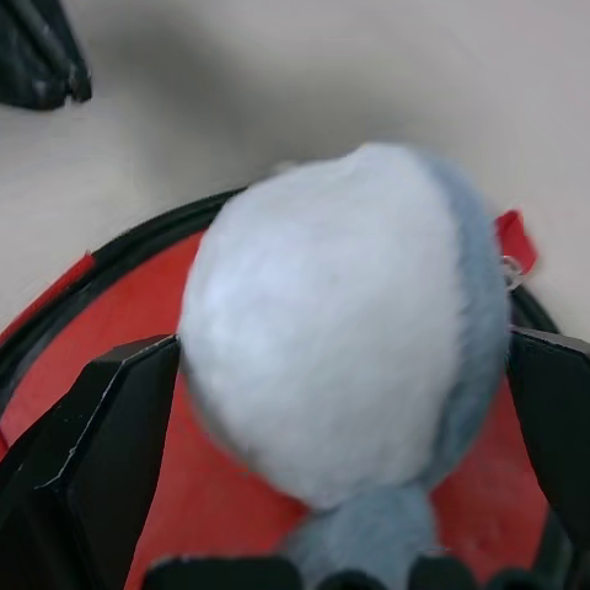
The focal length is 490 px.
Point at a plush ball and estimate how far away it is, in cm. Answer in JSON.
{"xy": [337, 318], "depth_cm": 7.9}
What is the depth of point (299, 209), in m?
0.089
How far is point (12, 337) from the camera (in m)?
0.155
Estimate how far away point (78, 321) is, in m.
0.158
